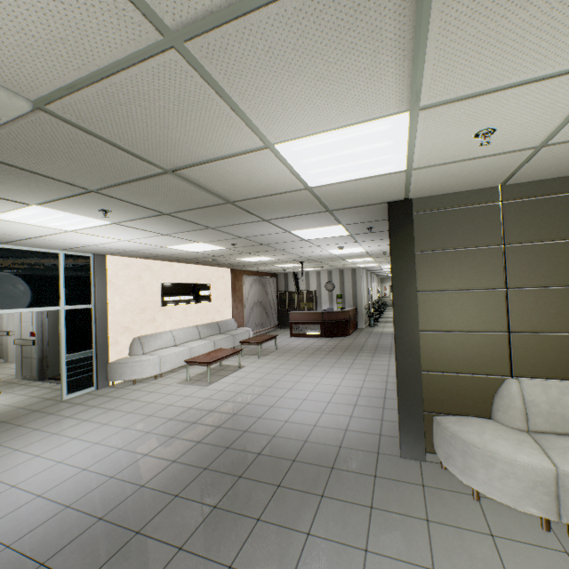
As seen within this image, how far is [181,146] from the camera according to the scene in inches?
83.3

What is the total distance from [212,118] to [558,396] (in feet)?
13.5

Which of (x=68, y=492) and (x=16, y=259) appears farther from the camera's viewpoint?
(x=16, y=259)

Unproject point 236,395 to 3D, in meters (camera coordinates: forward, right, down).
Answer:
(6.11, -1.04, 2.38)

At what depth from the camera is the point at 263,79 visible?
1485mm

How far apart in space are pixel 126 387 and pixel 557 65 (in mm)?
8450

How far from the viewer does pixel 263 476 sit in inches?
133

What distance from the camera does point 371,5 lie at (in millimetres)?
1120

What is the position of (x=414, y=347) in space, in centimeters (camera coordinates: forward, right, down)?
(358, 164, 79)

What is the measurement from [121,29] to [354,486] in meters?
4.09

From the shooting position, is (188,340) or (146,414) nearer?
(146,414)

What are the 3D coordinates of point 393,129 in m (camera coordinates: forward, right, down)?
(2.01, 0.77, -1.09)

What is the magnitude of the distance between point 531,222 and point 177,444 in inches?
212

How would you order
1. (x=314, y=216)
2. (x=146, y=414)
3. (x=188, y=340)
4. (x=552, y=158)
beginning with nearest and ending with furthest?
(x=552, y=158)
(x=314, y=216)
(x=146, y=414)
(x=188, y=340)

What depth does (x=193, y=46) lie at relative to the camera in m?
1.27

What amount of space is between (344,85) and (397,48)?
12.0 inches

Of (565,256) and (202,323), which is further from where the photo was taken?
(202,323)

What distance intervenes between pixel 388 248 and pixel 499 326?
516cm

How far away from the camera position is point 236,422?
4805 mm

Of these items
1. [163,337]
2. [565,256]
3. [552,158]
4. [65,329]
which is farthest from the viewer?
[163,337]

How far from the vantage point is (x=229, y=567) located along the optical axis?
2268 mm

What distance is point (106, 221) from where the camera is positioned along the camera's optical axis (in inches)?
163

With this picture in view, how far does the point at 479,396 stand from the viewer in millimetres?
3346
